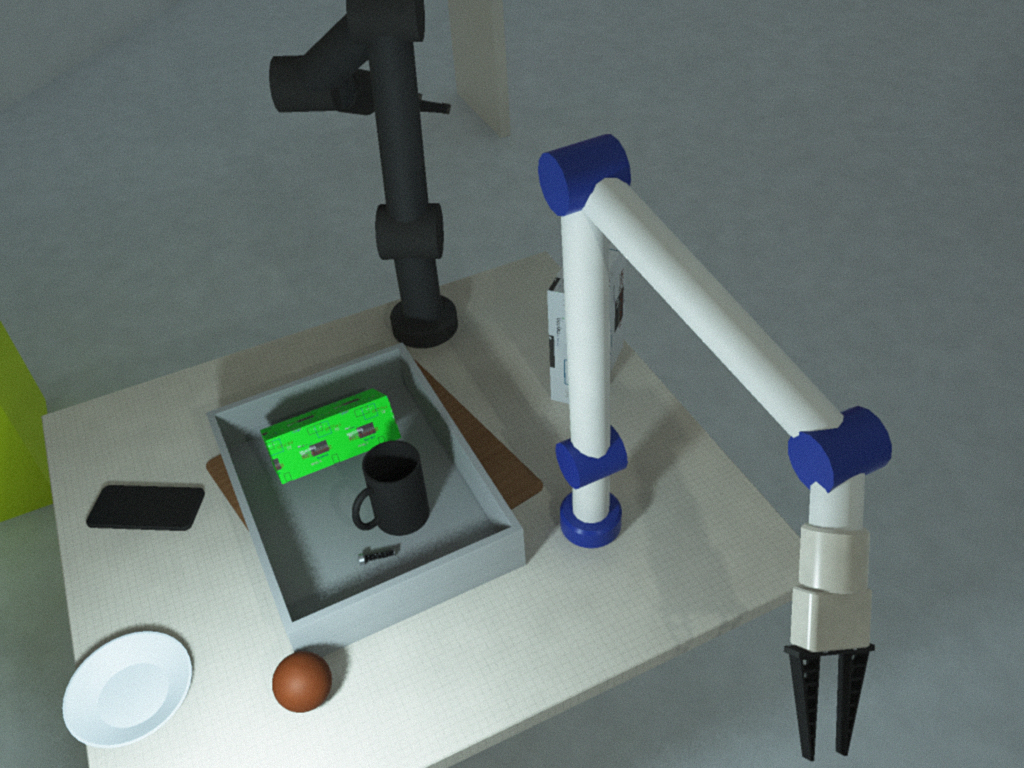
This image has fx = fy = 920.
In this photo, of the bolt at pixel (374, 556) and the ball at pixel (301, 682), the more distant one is the bolt.
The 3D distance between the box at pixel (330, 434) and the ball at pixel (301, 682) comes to 1 ft.
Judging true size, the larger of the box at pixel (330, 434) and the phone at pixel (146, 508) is the box.
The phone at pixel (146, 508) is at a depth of 4 ft.
